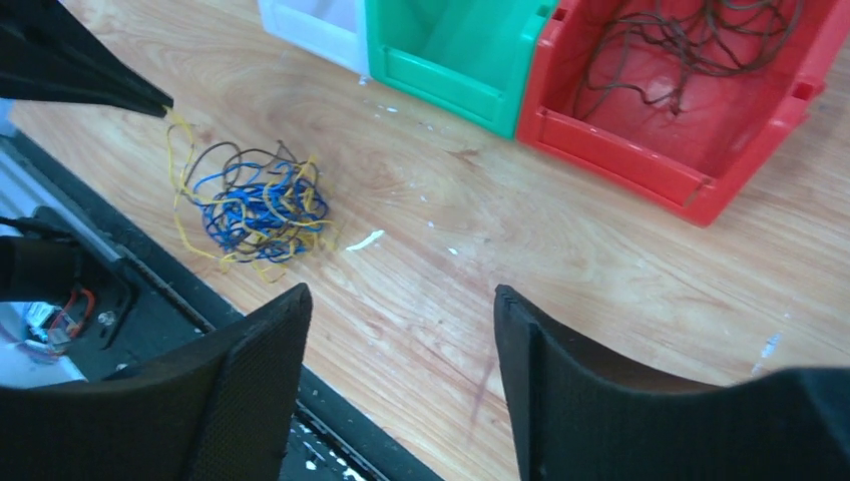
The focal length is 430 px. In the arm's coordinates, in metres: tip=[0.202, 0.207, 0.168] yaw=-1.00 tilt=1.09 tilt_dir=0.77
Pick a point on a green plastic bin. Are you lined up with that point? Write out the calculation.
Green plastic bin: at (450, 45)
Where the gripper would land, going straight down: (496, 307)
Gap right in the image ~ -0.027 m
Gap up in the image ~ 0.198 m
Image right, in the arm's axes = (cos(yaw), sin(yaw)) = (cos(-1.00), sin(-1.00)) = (0.540, -0.841)
Image up, in the arm's axes = (-sin(yaw), cos(yaw)) = (0.841, 0.540)
Move = gap right * image right + gap up * image up = -0.027 * (0.540, -0.841) + 0.198 * (0.841, 0.540) = (0.152, 0.130) m
Target = tip + move = (0.202, 0.207) + (0.152, 0.130) = (0.354, 0.337) m
Length of the move = sqrt(0.152**2 + 0.130**2) = 0.200 m
Lined up (within 0.02 m)? 0.200 >= 0.02, so no
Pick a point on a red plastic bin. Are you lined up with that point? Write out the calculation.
Red plastic bin: at (677, 174)
Where the gripper would land, going straight down: (496, 307)
Gap right in the image ~ 0.106 m
Gap up in the image ~ 0.066 m
Image right, in the arm's axes = (cos(yaw), sin(yaw)) = (cos(-1.00), sin(-1.00)) = (0.540, -0.841)
Image up, in the arm's axes = (-sin(yaw), cos(yaw)) = (0.841, 0.540)
Move = gap right * image right + gap up * image up = 0.106 * (0.540, -0.841) + 0.066 * (0.841, 0.540) = (0.113, -0.054) m
Target = tip + move = (0.202, 0.207) + (0.113, -0.054) = (0.315, 0.153) m
Length of the move = sqrt(0.113**2 + (-0.054)**2) = 0.125 m
Lined up (within 0.02 m)? 0.125 >= 0.02, so no
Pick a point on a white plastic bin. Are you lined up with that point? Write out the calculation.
White plastic bin: at (320, 25)
Where the gripper would land, going straight down: (496, 307)
Gap right in the image ~ -0.117 m
Gap up in the image ~ 0.210 m
Image right, in the arm's axes = (cos(yaw), sin(yaw)) = (cos(-1.00), sin(-1.00)) = (0.540, -0.841)
Image up, in the arm's axes = (-sin(yaw), cos(yaw)) = (0.841, 0.540)
Move = gap right * image right + gap up * image up = -0.117 * (0.540, -0.841) + 0.210 * (0.841, 0.540) = (0.113, 0.212) m
Target = tip + move = (0.202, 0.207) + (0.113, 0.212) = (0.315, 0.419) m
Length of the move = sqrt(0.113**2 + 0.212**2) = 0.240 m
Lined up (within 0.02 m)? 0.240 >= 0.02, so no
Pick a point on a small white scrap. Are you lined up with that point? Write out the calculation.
Small white scrap: at (376, 234)
Where the gripper would land, going straight down: (496, 307)
Gap right in the image ~ -0.091 m
Gap up in the image ~ 0.056 m
Image right, in the arm's axes = (cos(yaw), sin(yaw)) = (cos(-1.00), sin(-1.00)) = (0.540, -0.841)
Image up, in the arm's axes = (-sin(yaw), cos(yaw)) = (0.841, 0.540)
Move = gap right * image right + gap up * image up = -0.091 * (0.540, -0.841) + 0.056 * (0.841, 0.540) = (-0.002, 0.107) m
Target = tip + move = (0.202, 0.207) + (-0.002, 0.107) = (0.200, 0.314) m
Length of the move = sqrt((-0.002)**2 + 0.107**2) = 0.107 m
Lined up (within 0.02 m)? 0.107 >= 0.02, so no
